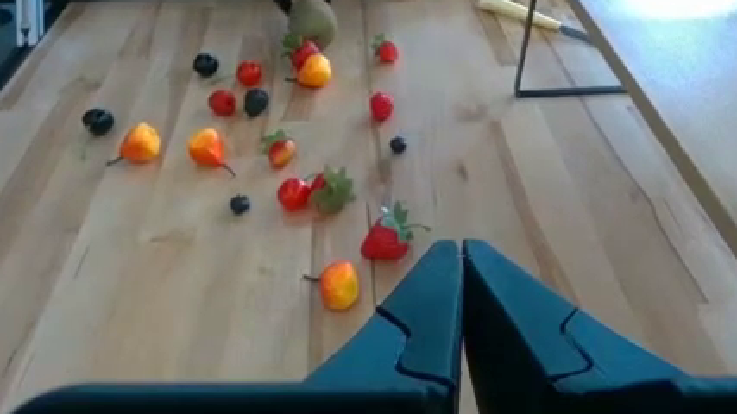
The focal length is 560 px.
the depth at the surface at column 573, row 288? Use meters. Leave out the unit. 0.386
What distance is the surface at column 394, row 404 from the camera at? Use meters. Leave out the unit. 0.035
What's the distance from my viewpoint to the surface at column 163, row 373? Use meters. Leave out the unit. 0.358
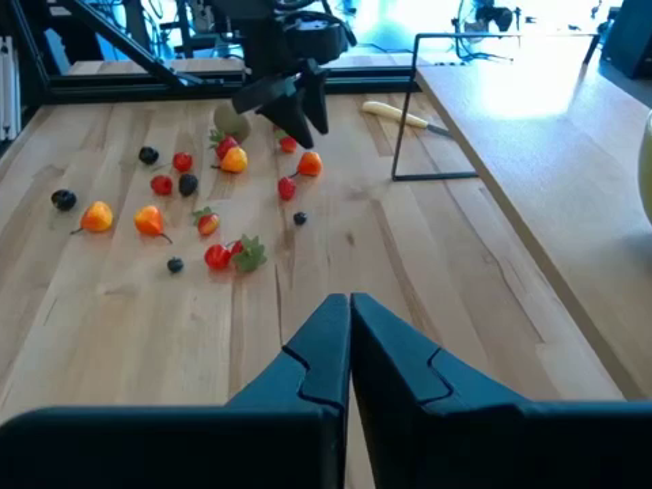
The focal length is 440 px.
the depth at the surface at column 170, row 300? Use meters. Leave out the unit. 0.410
What distance is the surface at column 649, row 98 from the camera at? Use meters. Leave out the unit. 2.830
What's the distance from my viewpoint to the surface at column 454, row 212? Use meters. Leave out the unit. 0.524
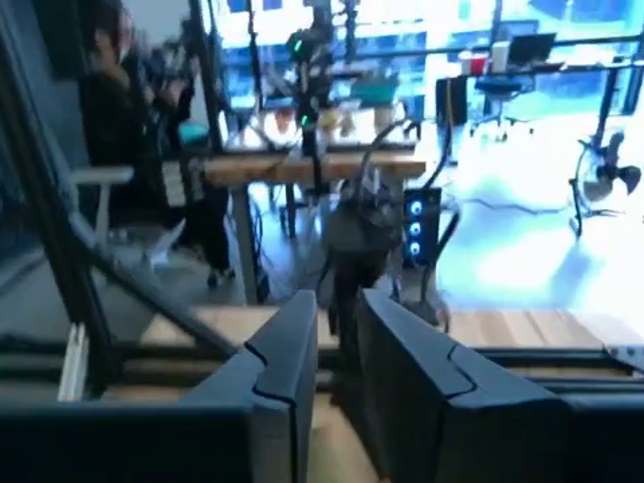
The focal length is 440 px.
the depth at the surface at column 487, row 216? Use meters. Leave out the unit. 3.021
What distance is the surface at column 566, row 73 from the camera at? Use meters. Leave out the unit. 3.750
What's the distance from my viewpoint to the surface at column 307, row 305? Use meters. Leave out the unit. 0.096
